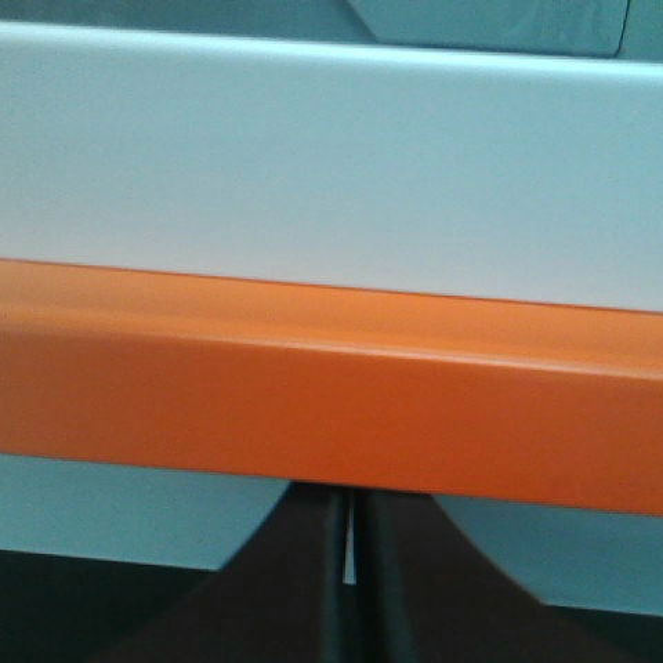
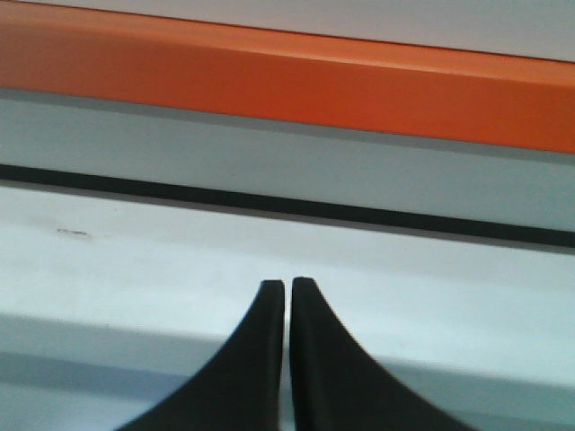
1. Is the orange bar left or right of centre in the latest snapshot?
Left.
